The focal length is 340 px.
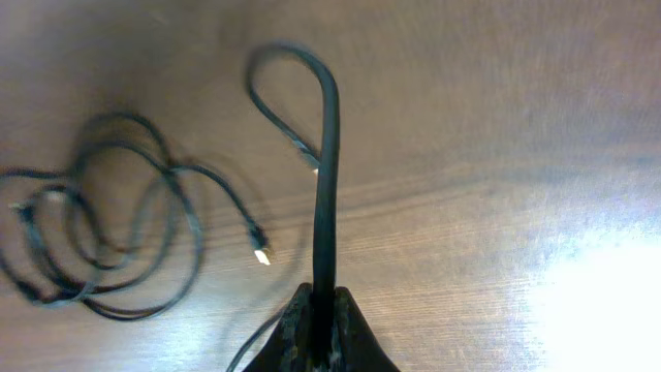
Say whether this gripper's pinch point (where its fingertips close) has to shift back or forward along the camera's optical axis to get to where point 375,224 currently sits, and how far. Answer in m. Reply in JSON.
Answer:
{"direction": "forward", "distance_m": 0.181}

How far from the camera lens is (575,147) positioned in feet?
0.74

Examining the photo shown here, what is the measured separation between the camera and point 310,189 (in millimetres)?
289

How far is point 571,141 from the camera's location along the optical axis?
0.736ft

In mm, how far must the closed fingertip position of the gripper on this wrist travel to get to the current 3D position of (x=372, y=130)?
190

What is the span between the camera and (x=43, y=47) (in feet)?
1.18

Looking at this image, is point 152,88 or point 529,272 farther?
point 152,88

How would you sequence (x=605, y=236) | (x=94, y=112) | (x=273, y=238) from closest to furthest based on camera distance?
(x=605, y=236)
(x=273, y=238)
(x=94, y=112)

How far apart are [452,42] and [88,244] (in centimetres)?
43.1

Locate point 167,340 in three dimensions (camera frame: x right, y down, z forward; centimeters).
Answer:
(-17.8, 17.3, 37.0)

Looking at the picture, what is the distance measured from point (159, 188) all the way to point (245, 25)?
181 mm

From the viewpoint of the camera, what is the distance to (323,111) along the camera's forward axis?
0.901 ft

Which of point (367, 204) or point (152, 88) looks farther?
point (152, 88)

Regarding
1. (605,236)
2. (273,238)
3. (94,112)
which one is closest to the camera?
(605,236)

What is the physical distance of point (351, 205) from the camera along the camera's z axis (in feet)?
0.92

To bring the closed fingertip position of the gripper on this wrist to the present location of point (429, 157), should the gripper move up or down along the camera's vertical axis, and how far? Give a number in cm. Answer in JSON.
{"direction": "up", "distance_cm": 5.5}

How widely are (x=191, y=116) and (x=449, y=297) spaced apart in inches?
10.91

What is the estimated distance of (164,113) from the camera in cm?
32.4

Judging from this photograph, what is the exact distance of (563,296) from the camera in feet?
0.79

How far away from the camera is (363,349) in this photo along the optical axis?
0.198 feet

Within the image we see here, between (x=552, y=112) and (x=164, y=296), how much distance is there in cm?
39.4

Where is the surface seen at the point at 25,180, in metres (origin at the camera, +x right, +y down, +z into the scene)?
(-0.367, -0.005, 0.403)

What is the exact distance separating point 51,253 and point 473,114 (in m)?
0.49

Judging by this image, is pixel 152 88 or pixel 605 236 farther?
pixel 152 88

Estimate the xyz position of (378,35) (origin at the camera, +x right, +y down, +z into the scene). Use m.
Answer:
(0.038, -0.113, 0.253)

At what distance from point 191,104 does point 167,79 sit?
1.41 inches

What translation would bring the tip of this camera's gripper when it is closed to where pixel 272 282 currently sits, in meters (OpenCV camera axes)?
(-0.052, 0.057, 0.220)
